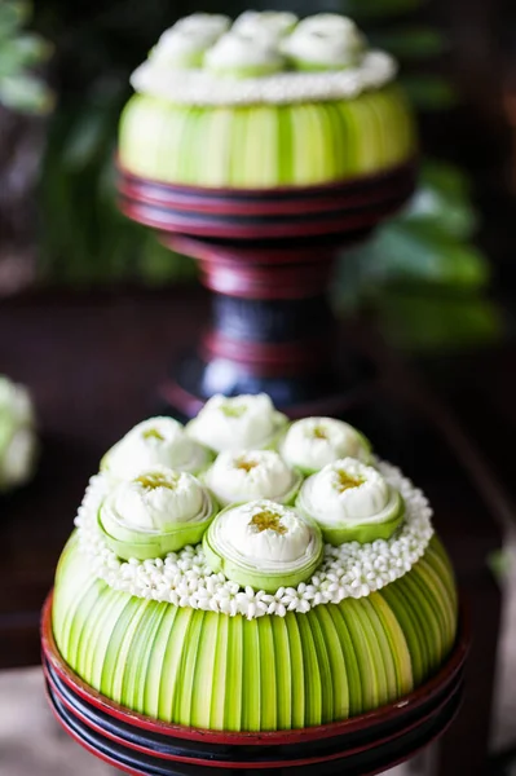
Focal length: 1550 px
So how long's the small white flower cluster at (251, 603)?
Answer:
That's around 0.165 m.
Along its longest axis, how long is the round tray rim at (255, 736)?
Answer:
My estimate is 0.190 m.
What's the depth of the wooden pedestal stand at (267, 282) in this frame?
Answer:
Roughly 1.195 m.
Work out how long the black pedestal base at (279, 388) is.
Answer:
I'd guess 0.171 m.
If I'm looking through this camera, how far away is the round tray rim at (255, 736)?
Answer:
Maybe 0.747 m.
